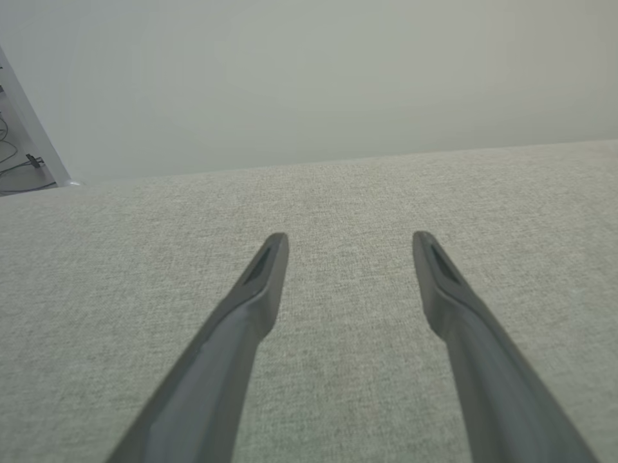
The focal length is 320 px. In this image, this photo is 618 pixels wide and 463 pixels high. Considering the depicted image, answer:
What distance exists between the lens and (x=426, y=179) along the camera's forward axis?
0.235 m

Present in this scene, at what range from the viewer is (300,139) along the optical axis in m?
0.494

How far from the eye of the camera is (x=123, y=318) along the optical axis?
0.150m

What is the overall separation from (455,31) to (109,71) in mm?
477

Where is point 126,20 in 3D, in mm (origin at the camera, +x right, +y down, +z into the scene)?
(-231, -268, 400)

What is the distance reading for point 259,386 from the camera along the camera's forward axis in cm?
11.8

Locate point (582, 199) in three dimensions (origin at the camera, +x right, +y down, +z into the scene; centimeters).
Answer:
(18.5, -2.2, 19.2)

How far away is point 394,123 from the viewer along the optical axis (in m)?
0.475

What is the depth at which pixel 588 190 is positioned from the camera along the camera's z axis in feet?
0.660

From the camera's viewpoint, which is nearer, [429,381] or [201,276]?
[429,381]

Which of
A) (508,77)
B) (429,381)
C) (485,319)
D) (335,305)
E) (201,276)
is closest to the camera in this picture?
(485,319)

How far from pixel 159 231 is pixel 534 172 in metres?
0.279

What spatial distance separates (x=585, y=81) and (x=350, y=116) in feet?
1.229

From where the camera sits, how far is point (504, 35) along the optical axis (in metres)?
0.397

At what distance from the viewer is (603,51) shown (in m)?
0.404

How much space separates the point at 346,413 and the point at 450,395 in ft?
0.121

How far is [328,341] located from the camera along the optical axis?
0.422 feet

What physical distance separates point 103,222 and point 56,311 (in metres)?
0.077

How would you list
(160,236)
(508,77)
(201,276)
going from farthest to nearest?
(508,77)
(160,236)
(201,276)

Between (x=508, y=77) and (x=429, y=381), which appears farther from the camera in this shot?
(x=508, y=77)

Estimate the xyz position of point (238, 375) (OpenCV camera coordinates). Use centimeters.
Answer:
(-1.5, 3.1, 7.0)

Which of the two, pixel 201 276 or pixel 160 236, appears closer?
pixel 201 276

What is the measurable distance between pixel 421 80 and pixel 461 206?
32.4 cm
